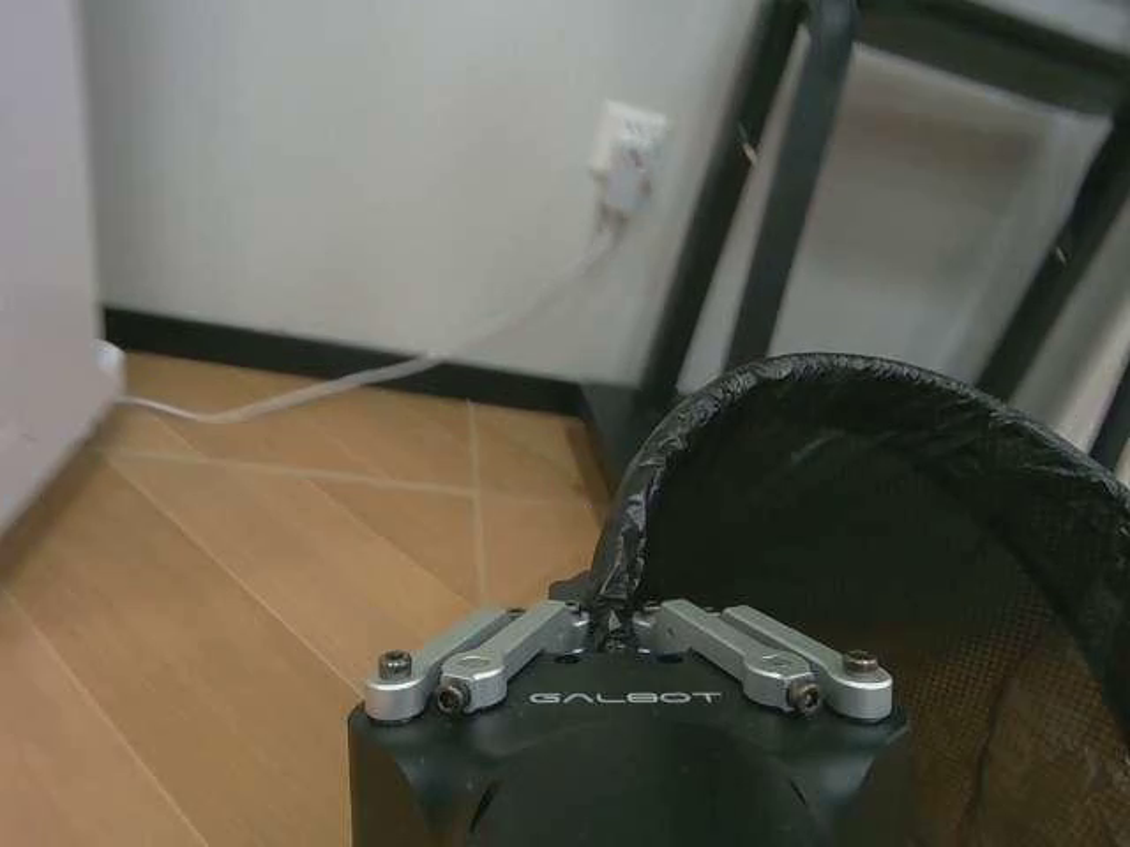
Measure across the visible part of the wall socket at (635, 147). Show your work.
Actual size ≈ 8.0 cm
Edges: (597, 135), (657, 154)
Size in the image = sqrt((657 - 597)^2 + (154 - 135)^2) = 63 px
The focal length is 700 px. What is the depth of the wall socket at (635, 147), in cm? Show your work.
Depth = focal length * actual size / size in the image = 700 * 8.0 / 63 = 88.9 cm
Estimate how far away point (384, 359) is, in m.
0.962
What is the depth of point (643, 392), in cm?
92.3
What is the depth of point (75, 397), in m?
0.639
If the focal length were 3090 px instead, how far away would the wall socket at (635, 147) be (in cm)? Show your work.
Depth = focal length * actual size / size in the image = 3090 * 8.0 / 63 = 392.4 cm
